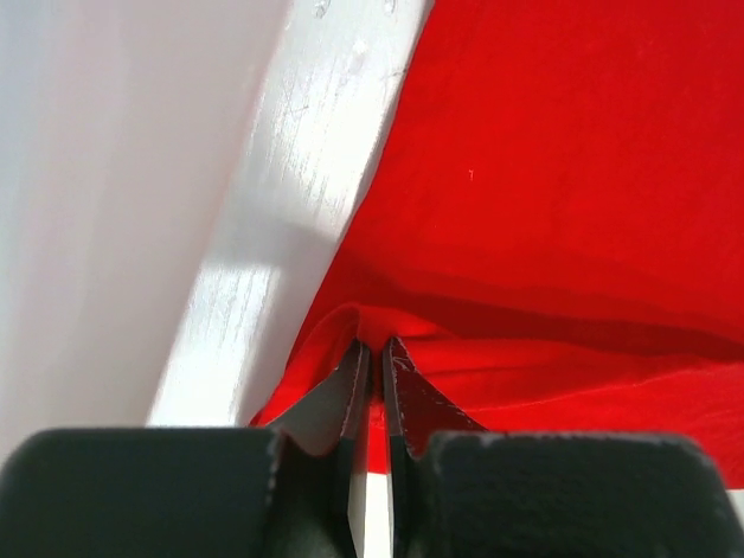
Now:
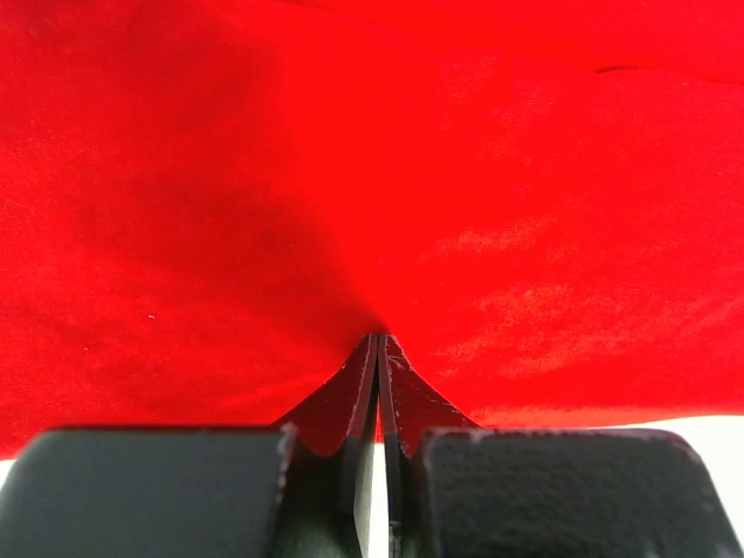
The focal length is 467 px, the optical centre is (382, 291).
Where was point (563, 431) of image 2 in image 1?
on the gripper
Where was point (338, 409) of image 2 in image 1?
on the gripper
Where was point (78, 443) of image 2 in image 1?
on the gripper
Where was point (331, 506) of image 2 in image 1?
on the gripper
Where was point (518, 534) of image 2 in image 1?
on the gripper
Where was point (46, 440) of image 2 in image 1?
on the gripper
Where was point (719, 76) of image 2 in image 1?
[725, 328]
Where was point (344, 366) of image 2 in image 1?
on the gripper
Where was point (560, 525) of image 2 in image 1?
on the gripper
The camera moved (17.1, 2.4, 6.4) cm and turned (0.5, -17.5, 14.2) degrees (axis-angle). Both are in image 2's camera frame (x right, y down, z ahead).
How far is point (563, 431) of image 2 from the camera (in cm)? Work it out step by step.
Same point in image 1: it moves with the camera, so can't triangulate
Estimated depth: about 3.3 cm
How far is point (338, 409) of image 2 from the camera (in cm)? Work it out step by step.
Same point in image 1: it moves with the camera, so can't triangulate
Estimated depth: about 8.6 cm
